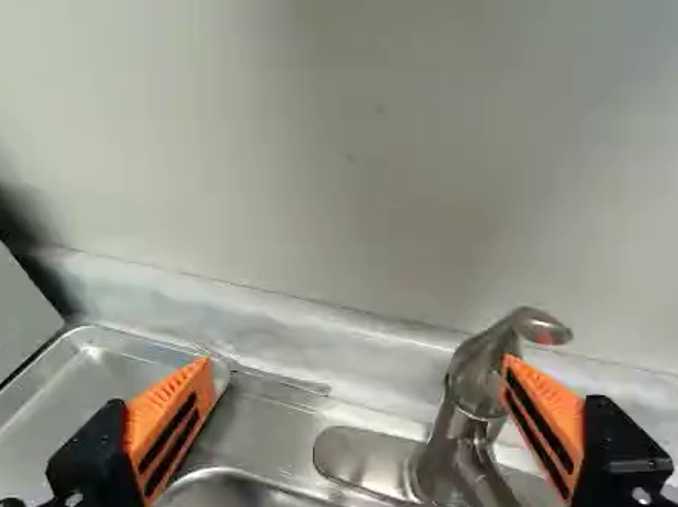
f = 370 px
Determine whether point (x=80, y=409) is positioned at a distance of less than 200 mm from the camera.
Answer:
no
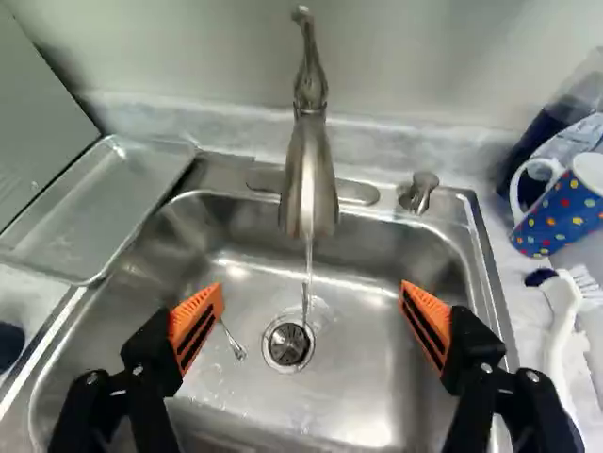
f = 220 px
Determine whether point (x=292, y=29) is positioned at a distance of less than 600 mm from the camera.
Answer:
yes
